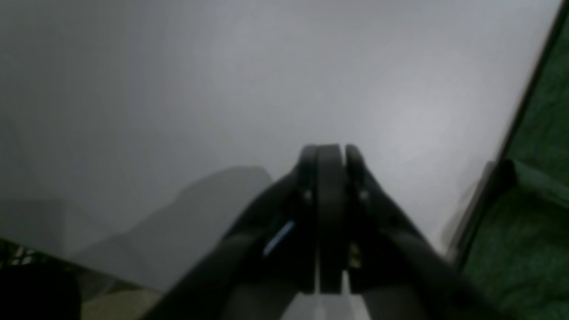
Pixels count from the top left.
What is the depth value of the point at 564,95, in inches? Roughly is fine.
6 in
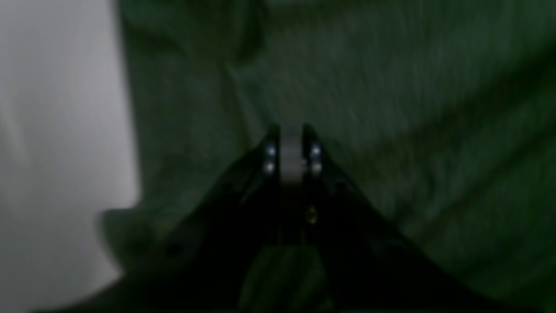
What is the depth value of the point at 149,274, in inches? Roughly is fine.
2 in
